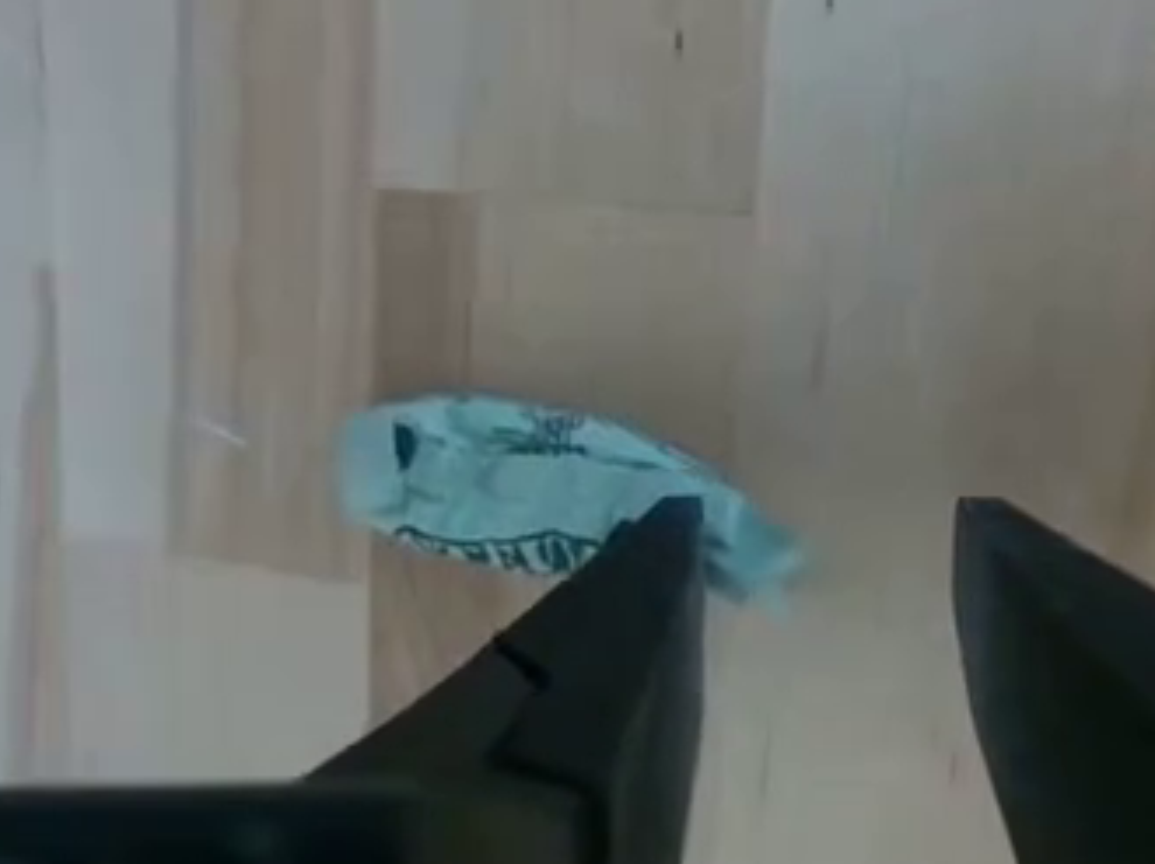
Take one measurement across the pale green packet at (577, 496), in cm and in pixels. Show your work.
Real size ≈ 4.8 cm
Opposite edges: (342, 454), (789, 535)
Apparent size = √((789 - 342)² + (535 - 454)²) = 454 px
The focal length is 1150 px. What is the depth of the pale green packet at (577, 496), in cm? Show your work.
Depth = focal length × real size / apparent size = 1150 × 4.8 / 454 = 12.2 cm
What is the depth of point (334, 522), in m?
0.13
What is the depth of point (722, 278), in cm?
11.8
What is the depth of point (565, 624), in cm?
7.9
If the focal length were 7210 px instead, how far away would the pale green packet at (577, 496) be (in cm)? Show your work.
Depth = focal length × real size / apparent size = 7210 × 4.8 / 454 = 76.2 cm
